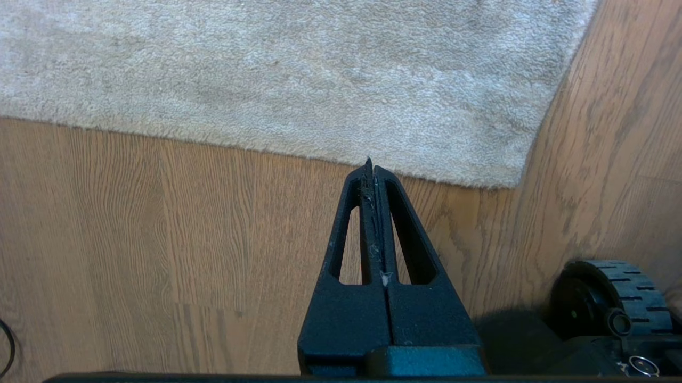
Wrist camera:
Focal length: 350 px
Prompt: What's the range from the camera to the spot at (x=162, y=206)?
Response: I'd say 50 cm.

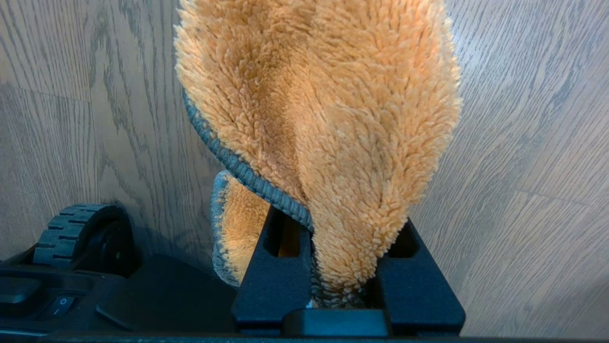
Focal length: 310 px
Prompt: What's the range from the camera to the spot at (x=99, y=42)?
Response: I'd say 40 cm.

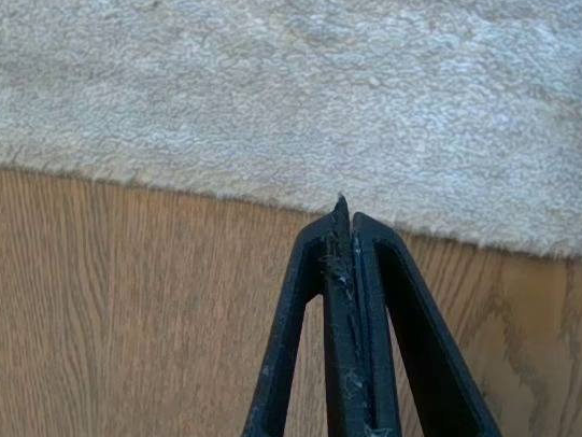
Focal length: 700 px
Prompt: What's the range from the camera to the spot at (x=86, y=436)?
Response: I'd say 54 cm.

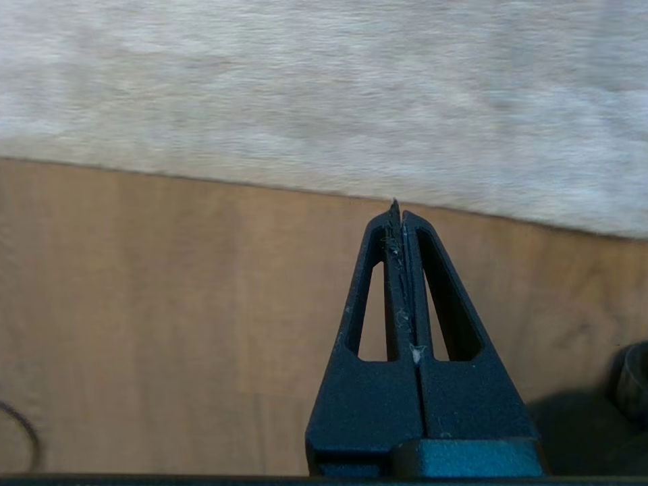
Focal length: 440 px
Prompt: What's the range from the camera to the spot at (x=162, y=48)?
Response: I'd say 42 cm.

